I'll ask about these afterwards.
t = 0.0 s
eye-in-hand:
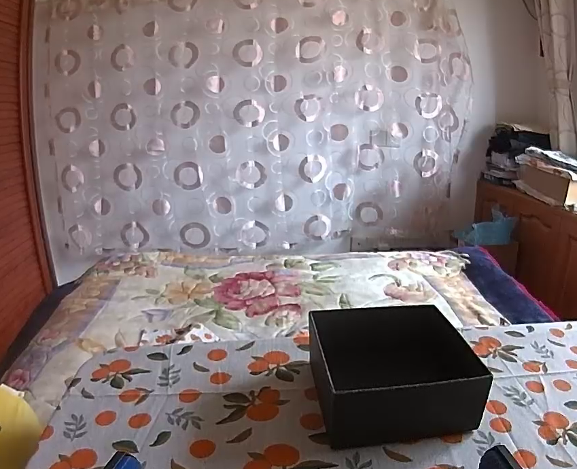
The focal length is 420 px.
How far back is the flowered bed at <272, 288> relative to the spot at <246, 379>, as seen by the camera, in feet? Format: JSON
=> {"answer_ft": 2.9}
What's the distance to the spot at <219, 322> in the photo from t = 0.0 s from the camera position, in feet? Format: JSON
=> {"answer_ft": 3.5}
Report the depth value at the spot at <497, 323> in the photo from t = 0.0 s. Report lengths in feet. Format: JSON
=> {"answer_ft": 3.4}
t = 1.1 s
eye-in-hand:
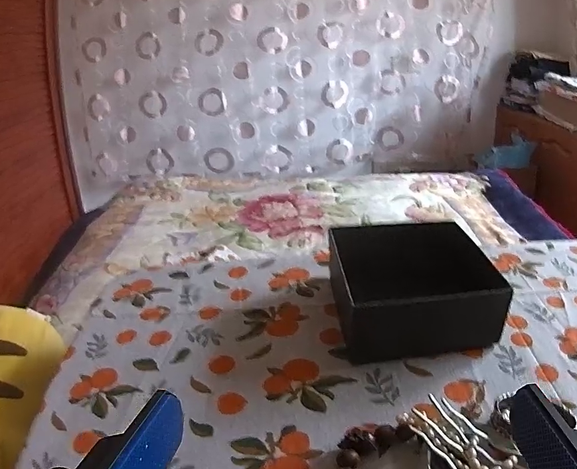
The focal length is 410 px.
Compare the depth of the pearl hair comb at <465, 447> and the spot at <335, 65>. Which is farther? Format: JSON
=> {"answer": "spot at <335, 65>"}
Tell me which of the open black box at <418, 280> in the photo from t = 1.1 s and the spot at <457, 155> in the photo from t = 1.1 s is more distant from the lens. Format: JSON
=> {"answer": "spot at <457, 155> in the photo from t = 1.1 s"}
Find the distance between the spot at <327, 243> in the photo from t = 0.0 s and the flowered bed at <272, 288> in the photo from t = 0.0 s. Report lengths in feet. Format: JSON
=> {"answer_ft": 3.6}
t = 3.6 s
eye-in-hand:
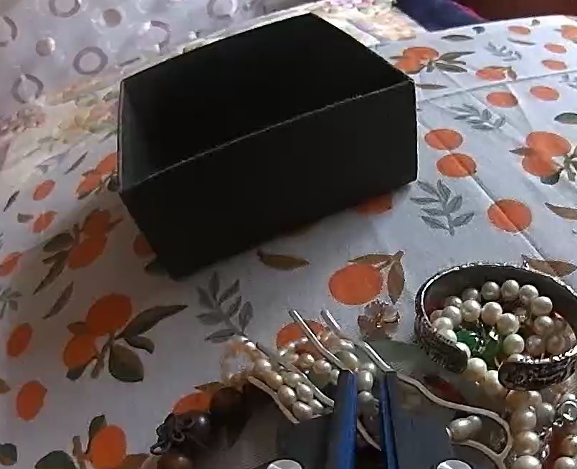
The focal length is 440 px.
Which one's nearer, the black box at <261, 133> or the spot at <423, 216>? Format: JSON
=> {"answer": "black box at <261, 133>"}
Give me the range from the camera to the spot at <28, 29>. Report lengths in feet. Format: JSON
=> {"answer_ft": 5.2}
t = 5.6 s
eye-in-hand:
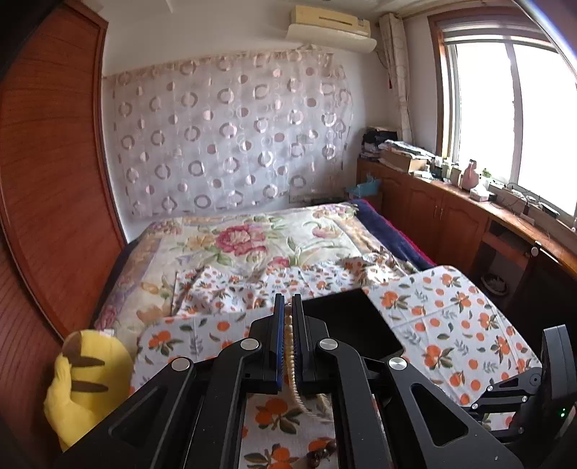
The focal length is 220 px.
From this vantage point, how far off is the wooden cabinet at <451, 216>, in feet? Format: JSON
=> {"answer_ft": 3.9}
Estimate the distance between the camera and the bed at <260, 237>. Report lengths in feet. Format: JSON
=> {"answer_ft": 3.8}
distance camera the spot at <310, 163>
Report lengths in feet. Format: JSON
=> {"answer_ft": 6.7}
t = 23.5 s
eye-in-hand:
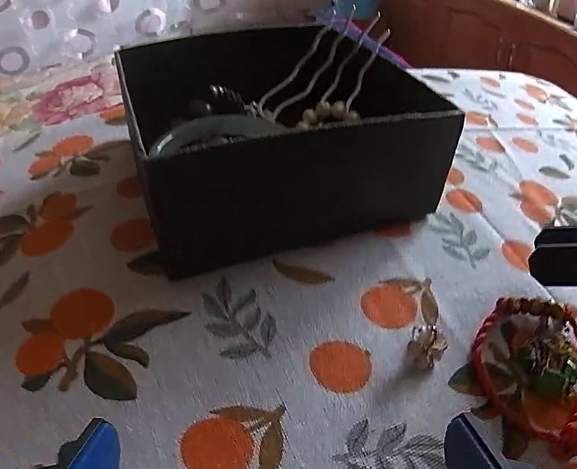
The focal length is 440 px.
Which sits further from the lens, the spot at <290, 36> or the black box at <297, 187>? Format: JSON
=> {"answer": "spot at <290, 36>"}
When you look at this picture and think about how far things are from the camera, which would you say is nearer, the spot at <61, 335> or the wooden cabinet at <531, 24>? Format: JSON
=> {"answer": "spot at <61, 335>"}
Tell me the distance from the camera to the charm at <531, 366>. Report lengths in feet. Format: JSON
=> {"answer_ft": 0.5}
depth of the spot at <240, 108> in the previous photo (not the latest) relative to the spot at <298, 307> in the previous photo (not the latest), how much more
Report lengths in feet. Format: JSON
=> {"answer_ft": 5.0}
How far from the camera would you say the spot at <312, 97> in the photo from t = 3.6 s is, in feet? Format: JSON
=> {"answer_ft": 0.9}
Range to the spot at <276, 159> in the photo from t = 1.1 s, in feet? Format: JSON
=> {"answer_ft": 7.3}
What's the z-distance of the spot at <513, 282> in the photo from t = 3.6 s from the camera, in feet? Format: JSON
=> {"answer_ft": 0.5}
